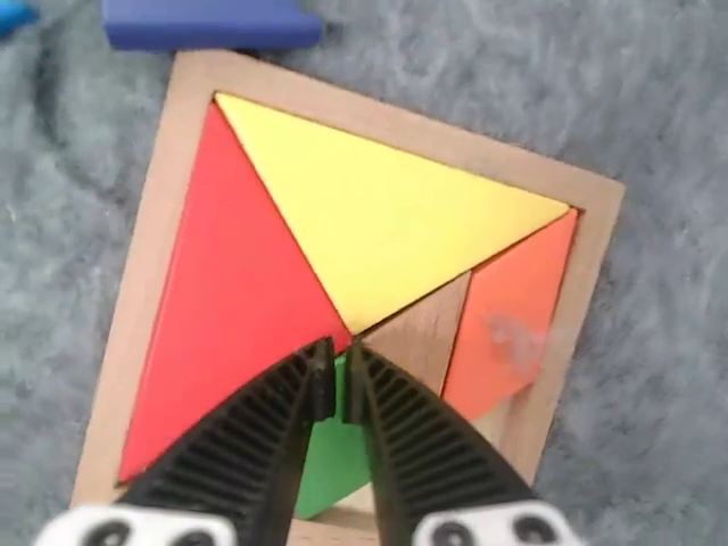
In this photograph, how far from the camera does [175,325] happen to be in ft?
0.447

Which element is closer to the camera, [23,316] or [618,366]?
[23,316]

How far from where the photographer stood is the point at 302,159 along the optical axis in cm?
13.8

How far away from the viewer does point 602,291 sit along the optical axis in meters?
0.160

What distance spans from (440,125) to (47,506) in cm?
15.1

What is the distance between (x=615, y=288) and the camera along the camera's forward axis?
0.160 m

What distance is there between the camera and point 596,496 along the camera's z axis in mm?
166

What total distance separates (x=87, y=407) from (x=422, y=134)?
0.118m

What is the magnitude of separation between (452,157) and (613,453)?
4.24 inches

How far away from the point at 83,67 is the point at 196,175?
3.9 centimetres

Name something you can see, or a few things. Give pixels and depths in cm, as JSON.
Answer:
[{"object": "red triangle", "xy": [229, 308], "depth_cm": 13.8}, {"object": "square wooden tray", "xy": [410, 139], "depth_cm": 14.3}, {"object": "yellow triangle", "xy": [375, 217], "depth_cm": 14.3}]

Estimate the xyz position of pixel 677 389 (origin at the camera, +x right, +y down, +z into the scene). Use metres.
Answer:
(0.102, 0.039, 0.167)

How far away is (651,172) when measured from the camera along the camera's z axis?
158mm

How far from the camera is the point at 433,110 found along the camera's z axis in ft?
0.479

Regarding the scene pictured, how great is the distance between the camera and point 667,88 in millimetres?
156

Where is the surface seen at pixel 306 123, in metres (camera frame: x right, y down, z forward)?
(-0.014, -0.038, 0.137)

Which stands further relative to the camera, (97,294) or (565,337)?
(565,337)
